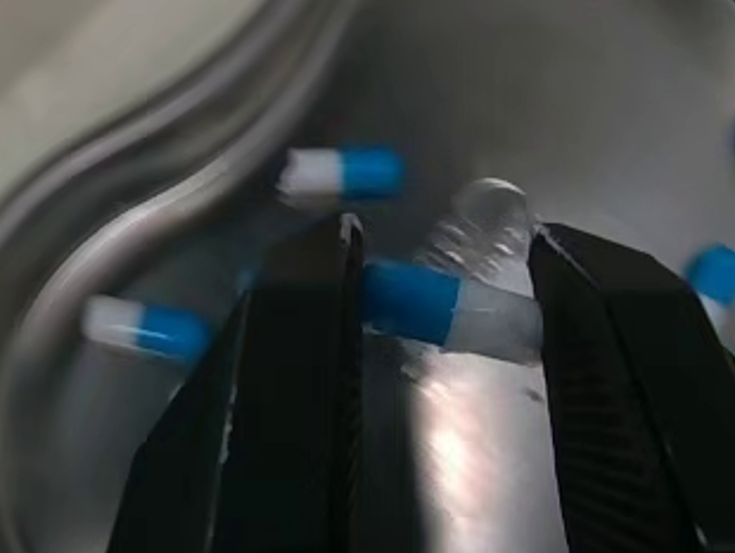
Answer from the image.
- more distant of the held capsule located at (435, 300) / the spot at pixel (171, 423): the held capsule located at (435, 300)
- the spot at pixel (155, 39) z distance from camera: 171 mm
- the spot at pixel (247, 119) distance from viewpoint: 157 mm
